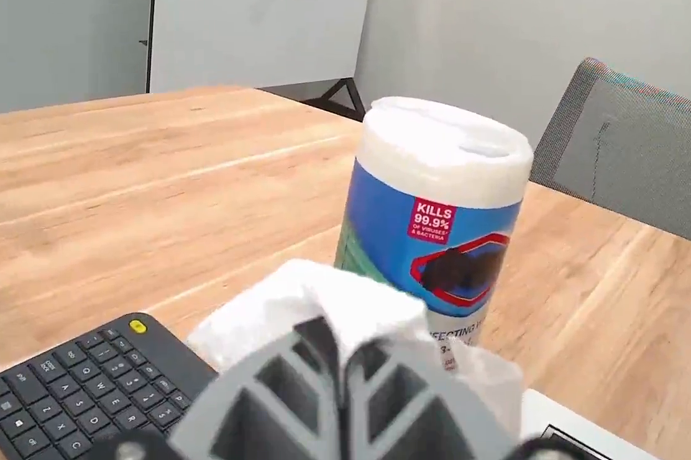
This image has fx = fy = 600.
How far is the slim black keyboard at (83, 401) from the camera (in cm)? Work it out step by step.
Actual size ~ 13.6 cm
Opposite edges: (5, 455), (177, 338)
Apparent size = sqrt((177 - 5)**2 + (455 - 338)**2) = 208 px
Distance = focal length * actual size / apparent size = 600 * 13.6 / 208 = 39.2 cm
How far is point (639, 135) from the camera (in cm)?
102.7
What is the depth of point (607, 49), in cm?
242.2
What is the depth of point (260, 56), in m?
2.54
